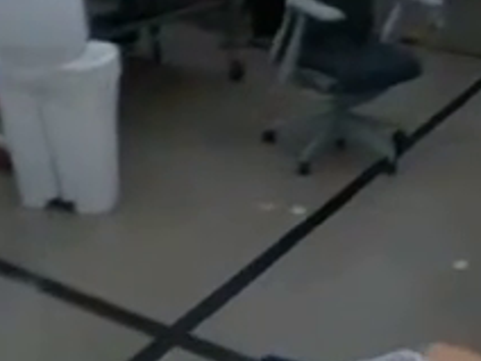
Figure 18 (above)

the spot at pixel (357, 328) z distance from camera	217 centimeters
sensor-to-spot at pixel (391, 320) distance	220 centimeters
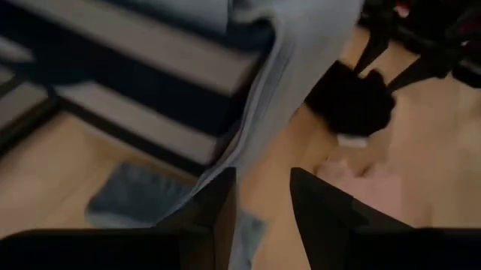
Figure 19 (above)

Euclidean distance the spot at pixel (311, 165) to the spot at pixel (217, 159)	20 centimeters
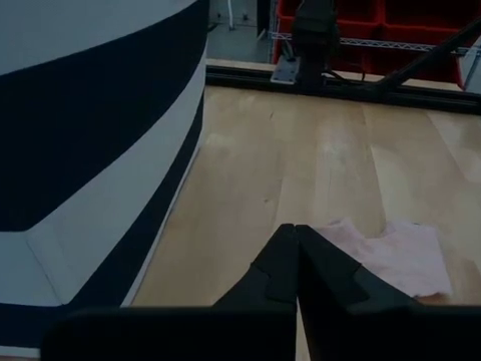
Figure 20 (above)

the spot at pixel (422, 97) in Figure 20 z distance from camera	63 centimeters
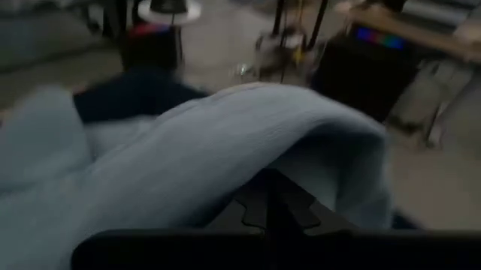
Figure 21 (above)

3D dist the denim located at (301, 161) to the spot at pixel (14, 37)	318 centimeters
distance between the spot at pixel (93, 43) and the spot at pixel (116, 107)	253 centimeters
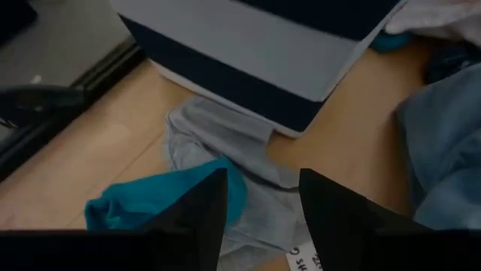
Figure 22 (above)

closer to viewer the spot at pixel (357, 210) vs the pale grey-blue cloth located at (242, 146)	The spot at pixel (357, 210)
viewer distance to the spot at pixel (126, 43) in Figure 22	33 centimeters
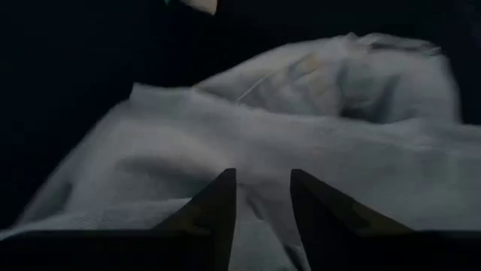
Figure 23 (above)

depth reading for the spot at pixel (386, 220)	6 centimeters
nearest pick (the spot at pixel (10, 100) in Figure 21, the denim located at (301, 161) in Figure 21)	The denim located at (301, 161) in Figure 21
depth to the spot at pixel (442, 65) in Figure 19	29 centimeters
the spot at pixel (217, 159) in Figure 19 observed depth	23 centimeters
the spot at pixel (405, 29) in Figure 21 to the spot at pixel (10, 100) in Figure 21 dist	270 centimeters
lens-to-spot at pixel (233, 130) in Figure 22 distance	26 centimeters
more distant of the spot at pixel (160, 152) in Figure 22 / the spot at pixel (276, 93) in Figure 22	The spot at pixel (160, 152) in Figure 22
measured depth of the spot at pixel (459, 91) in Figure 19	55 centimeters
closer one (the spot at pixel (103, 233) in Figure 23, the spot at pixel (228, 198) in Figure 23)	The spot at pixel (103, 233) in Figure 23
